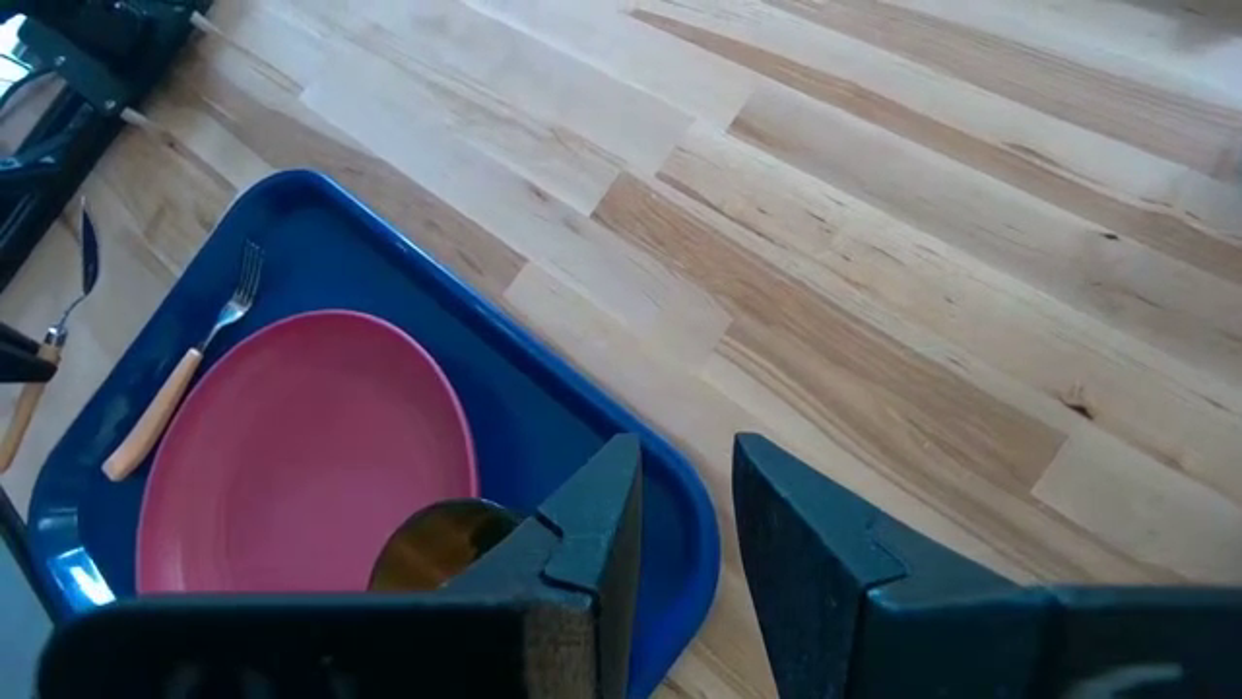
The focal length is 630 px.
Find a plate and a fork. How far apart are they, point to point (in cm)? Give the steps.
Plate: pixel (317, 445), depth ≈ 43.0 cm
Fork: pixel (130, 453), depth ≈ 47.1 cm
Difference across the image ≈ 16.3 cm
Depth difference = 47.1 - 43.0 = 4.1 cm
Distance = √(difference across the image² + depth difference²) = √(16.3² + 4.1²) = 16.8 cm
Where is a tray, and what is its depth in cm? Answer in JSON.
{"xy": [342, 263], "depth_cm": 46.8}
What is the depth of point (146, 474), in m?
0.48
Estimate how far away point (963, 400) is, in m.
0.31
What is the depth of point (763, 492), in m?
0.09
